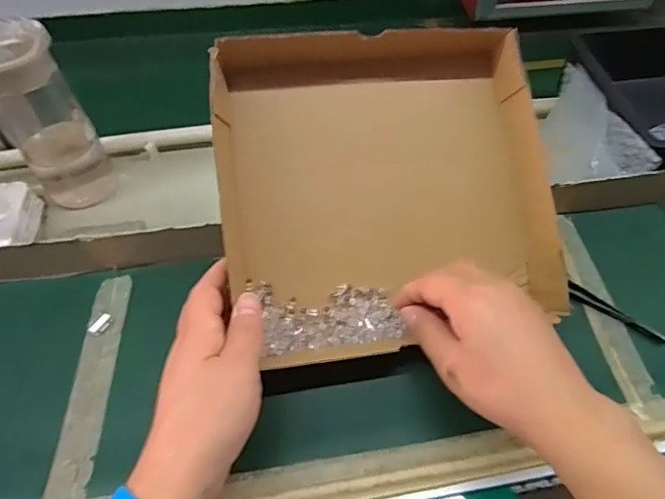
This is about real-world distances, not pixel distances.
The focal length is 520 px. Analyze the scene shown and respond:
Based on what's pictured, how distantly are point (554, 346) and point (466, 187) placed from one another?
0.497 feet

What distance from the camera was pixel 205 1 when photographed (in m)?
2.363

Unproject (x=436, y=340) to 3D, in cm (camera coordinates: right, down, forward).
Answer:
(6.5, 5.5, 31.9)

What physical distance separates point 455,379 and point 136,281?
26.9 cm

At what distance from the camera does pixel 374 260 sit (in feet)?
1.358

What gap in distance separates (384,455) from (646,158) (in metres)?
0.369

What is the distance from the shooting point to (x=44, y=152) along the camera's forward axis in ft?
1.959

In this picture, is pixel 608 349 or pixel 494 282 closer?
pixel 494 282

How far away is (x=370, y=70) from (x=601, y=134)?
264mm

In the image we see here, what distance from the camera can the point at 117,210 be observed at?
66.9 centimetres

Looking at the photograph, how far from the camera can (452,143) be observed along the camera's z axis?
0.403m

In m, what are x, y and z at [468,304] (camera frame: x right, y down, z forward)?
(0.080, 0.032, 0.299)

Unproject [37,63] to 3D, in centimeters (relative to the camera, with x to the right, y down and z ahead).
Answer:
(-27.6, -17.7, 50.4)

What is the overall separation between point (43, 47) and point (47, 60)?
0.045 feet

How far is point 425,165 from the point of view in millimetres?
408

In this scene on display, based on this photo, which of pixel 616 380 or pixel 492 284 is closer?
pixel 492 284

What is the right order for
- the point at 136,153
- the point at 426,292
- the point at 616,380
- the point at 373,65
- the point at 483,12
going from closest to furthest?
the point at 426,292, the point at 616,380, the point at 373,65, the point at 136,153, the point at 483,12

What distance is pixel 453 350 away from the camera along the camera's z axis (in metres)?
0.304

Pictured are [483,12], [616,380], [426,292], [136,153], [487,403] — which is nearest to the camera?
[487,403]

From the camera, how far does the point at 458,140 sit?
40.2cm

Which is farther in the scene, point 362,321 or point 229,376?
point 362,321

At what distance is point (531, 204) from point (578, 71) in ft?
0.929

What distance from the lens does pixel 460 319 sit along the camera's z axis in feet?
0.992
